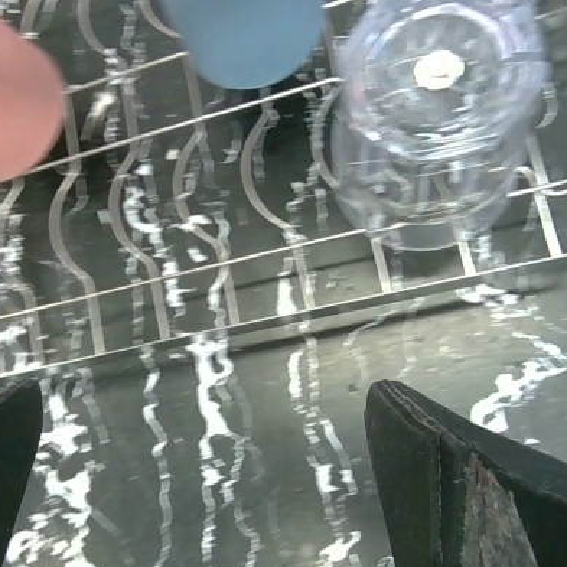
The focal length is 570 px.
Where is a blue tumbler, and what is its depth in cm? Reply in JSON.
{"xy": [251, 29], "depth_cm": 25.6}
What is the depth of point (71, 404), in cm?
35.9
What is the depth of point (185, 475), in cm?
33.6
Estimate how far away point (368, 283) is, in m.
0.321
